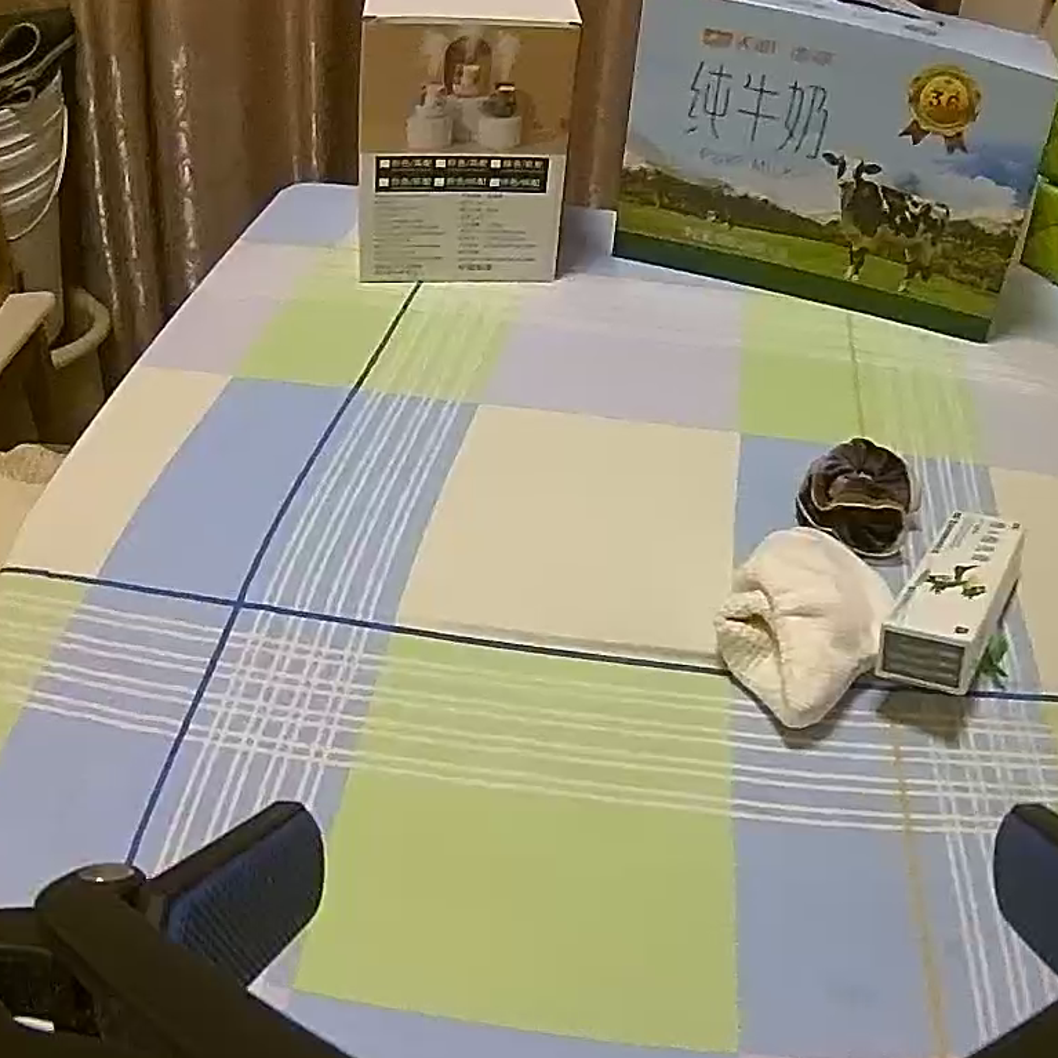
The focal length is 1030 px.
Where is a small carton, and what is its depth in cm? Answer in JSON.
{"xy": [462, 62], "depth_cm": 54.7}
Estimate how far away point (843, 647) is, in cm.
40.9
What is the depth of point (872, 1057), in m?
0.309
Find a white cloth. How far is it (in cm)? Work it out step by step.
Position in the image: (799, 622)
Edges: (739, 568), (858, 674)
Apparent span = √((858 - 739)² + (674 - 568)²) = 159 px
True span ≈ 6.5 cm
Depth = focal length · true span / apparent span = 1030 · 6.5 / 159 = 42.1 cm
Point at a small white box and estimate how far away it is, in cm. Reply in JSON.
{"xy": [937, 635], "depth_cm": 39.0}
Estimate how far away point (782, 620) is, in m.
0.405
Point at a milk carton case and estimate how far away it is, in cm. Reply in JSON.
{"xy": [829, 142], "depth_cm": 61.5}
